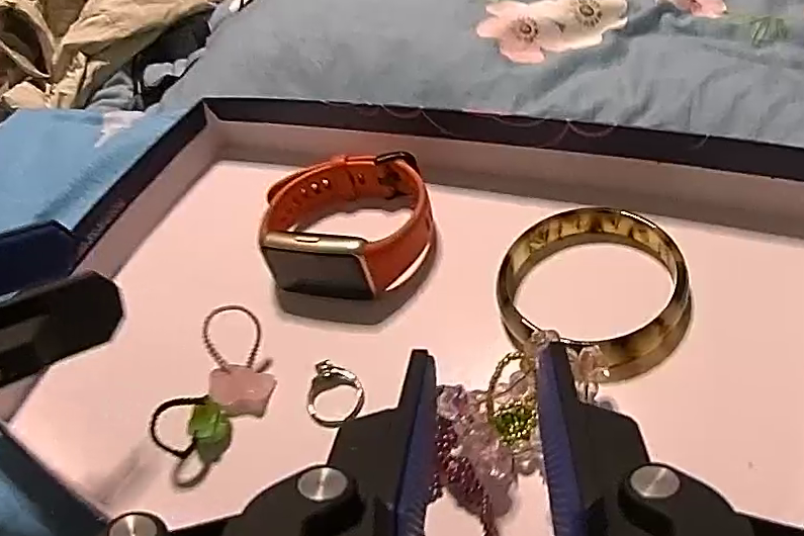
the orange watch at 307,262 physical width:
62 millimetres
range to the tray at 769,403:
161 millimetres
